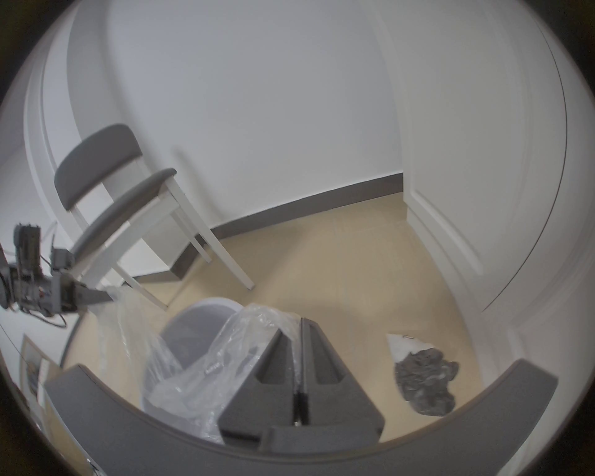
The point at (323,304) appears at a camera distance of 40.1 centimeters.
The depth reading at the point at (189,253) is 80.7 centimeters.
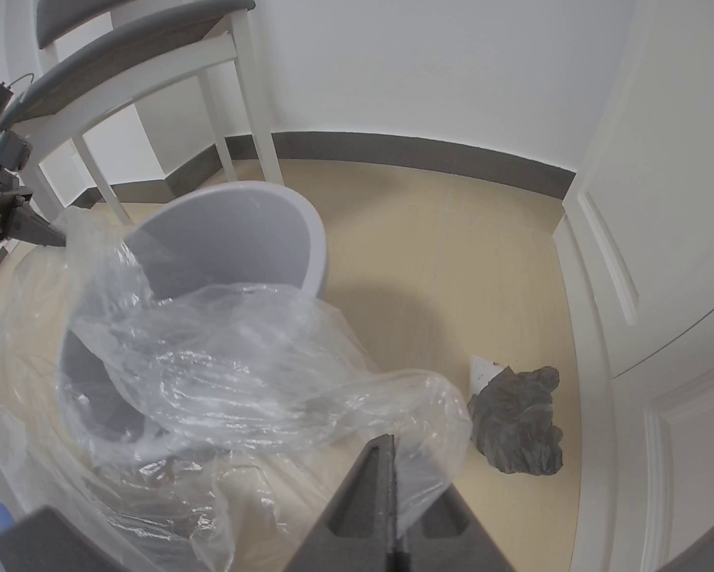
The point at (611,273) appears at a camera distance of 23.8 centimeters.
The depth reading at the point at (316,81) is 60.1 centimeters.
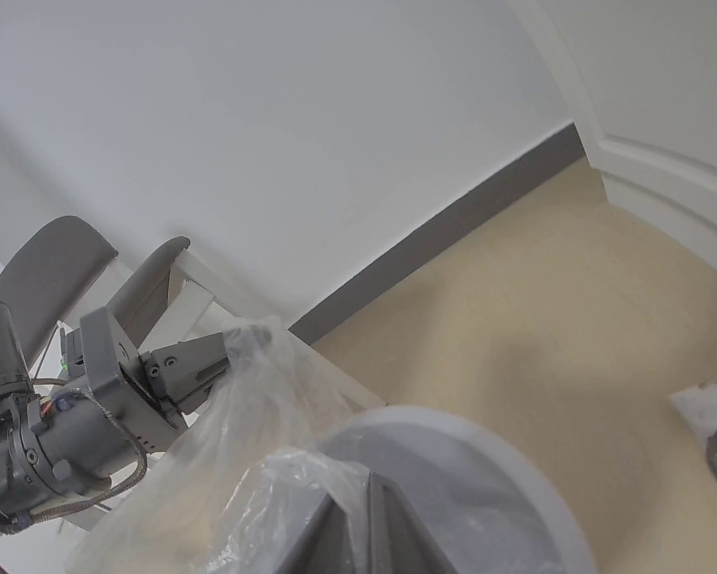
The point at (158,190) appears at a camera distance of 62.5 centimeters.
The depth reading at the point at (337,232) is 69.8 centimeters.
